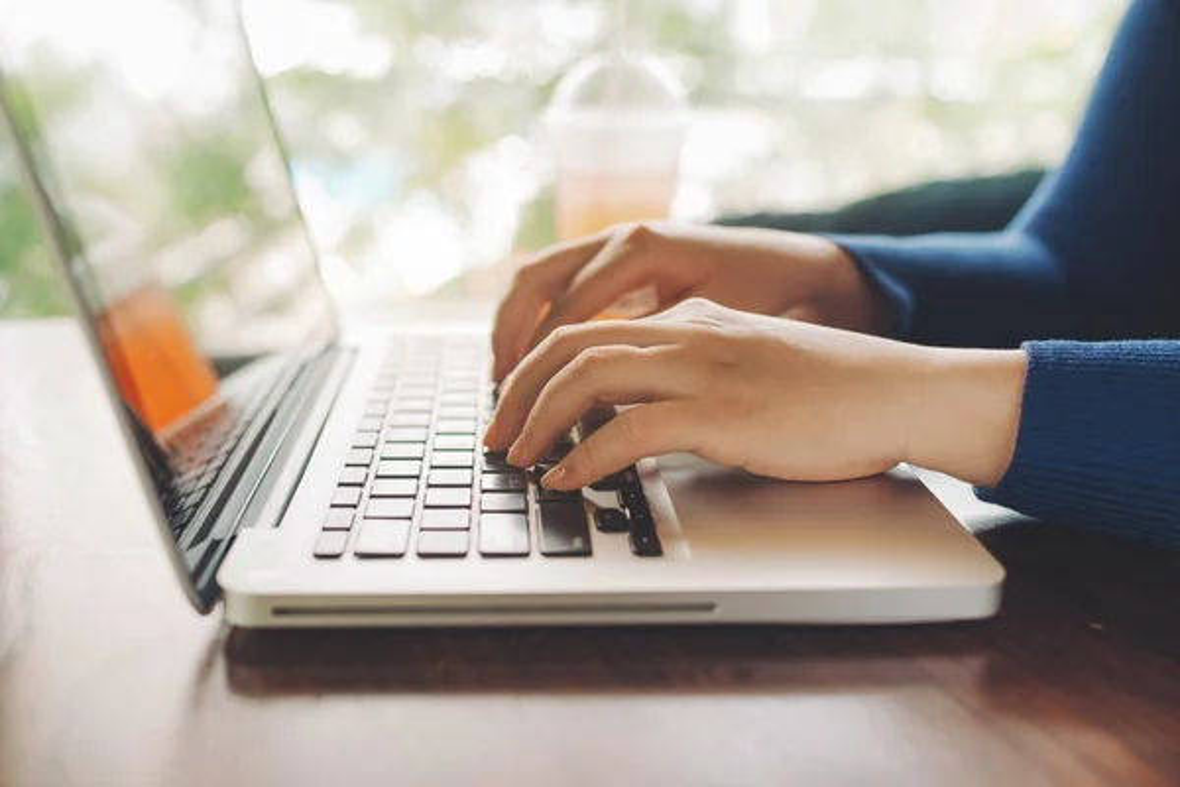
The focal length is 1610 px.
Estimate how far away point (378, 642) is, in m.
0.493
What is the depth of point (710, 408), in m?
0.547
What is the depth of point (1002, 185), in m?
0.894
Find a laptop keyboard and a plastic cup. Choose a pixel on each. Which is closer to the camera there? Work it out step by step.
Laptop keyboard: pixel (457, 477), depth ≈ 56.2 cm
Plastic cup: pixel (614, 142), depth ≈ 88.0 cm
Comparison: 56.2 < 88.0
Closer to the camera: laptop keyboard
